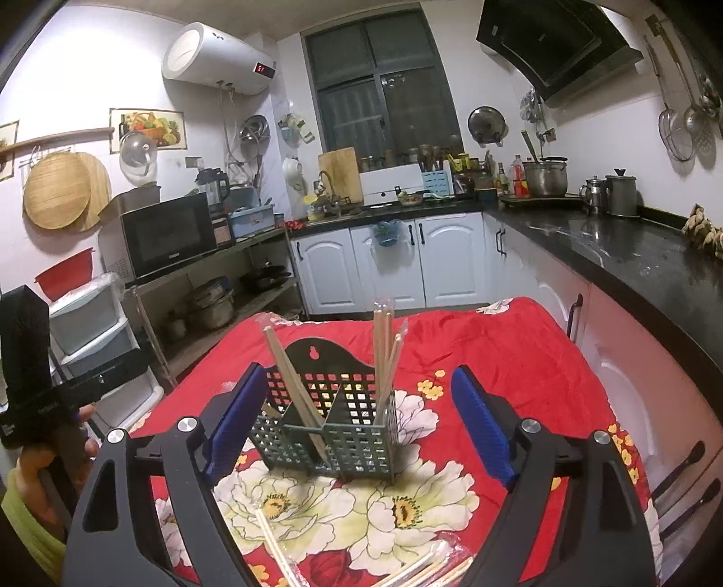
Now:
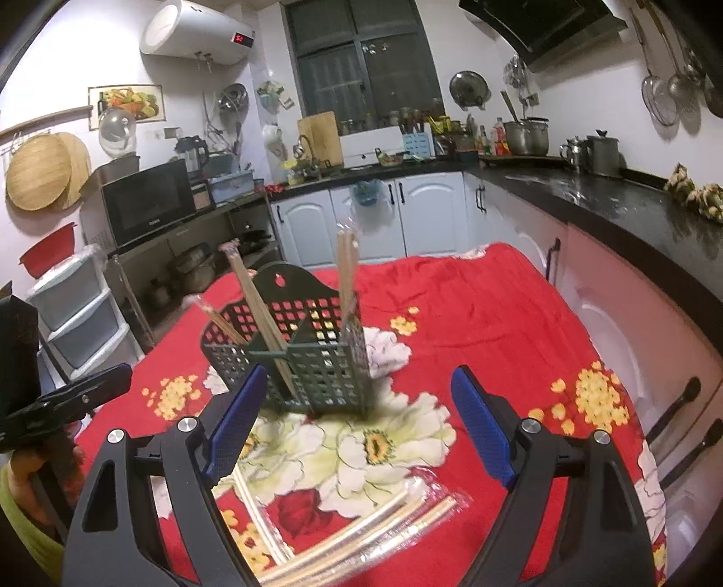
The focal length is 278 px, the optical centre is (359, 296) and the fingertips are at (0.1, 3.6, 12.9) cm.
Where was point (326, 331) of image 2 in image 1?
[359, 402]
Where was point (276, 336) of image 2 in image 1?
[310, 409]
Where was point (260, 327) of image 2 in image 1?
[293, 398]
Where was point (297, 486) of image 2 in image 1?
[328, 547]
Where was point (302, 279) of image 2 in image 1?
[336, 353]
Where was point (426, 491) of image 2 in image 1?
[449, 552]
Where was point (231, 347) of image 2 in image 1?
[265, 418]
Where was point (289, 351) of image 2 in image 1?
[325, 428]
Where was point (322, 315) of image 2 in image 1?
[356, 388]
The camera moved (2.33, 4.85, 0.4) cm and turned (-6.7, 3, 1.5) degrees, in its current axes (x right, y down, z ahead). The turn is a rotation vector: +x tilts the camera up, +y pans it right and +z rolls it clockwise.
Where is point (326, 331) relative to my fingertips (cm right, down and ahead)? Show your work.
Same point in image 1: (359, 402)
Lens distortion: too large to triangulate
Estimated depth: about 32.2 cm
Right of the camera = (x - centre x) * depth / focal length = (326 - 359) * 32.2 / 278 = -3.8 cm
Down from the camera = (y - centre y) * depth / focal length = (331 - 296) * 32.2 / 278 = 4.1 cm
From the fingertips = (right, down, depth) - fingertips = (-3.8, 4.1, 32.2) - (0.1, 3.6, 12.9) = (-3.9, 0.5, 19.3) cm
Is that point where the fingertips would close? no
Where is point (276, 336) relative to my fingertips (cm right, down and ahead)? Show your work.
Same point in image 1: (310, 409)
Lens distortion: too large to triangulate
Estimated depth: about 30.3 cm
Right of the camera: about -9.3 cm
Down from the camera: about 4.5 cm
From the fingertips = (right, down, depth) - fingertips = (-9.3, 4.5, 30.3) - (0.1, 3.6, 12.9) = (-9.4, 0.9, 17.4) cm
Is that point where the fingertips would close? no
